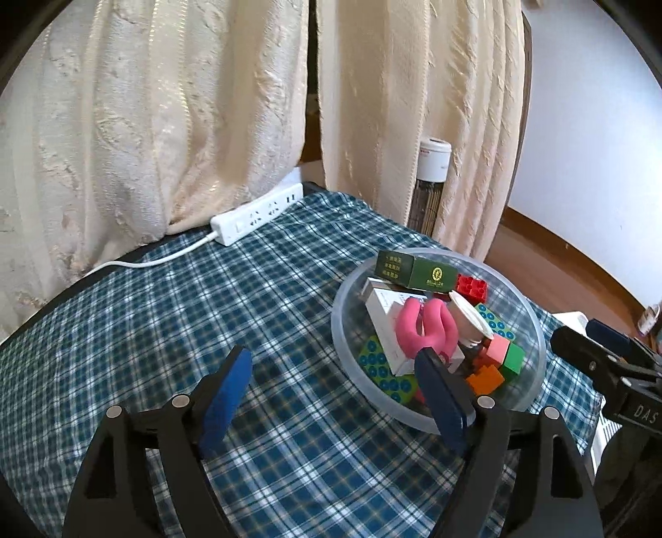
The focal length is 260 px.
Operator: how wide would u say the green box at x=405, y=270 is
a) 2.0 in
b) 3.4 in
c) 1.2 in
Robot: c
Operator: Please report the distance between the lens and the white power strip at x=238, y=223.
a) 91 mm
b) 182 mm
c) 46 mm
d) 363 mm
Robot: d
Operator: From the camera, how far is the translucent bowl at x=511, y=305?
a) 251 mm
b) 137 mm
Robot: a
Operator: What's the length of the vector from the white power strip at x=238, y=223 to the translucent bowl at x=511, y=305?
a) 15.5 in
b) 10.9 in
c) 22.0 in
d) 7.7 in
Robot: a
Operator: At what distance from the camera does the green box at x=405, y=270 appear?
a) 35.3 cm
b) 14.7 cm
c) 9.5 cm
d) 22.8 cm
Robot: d
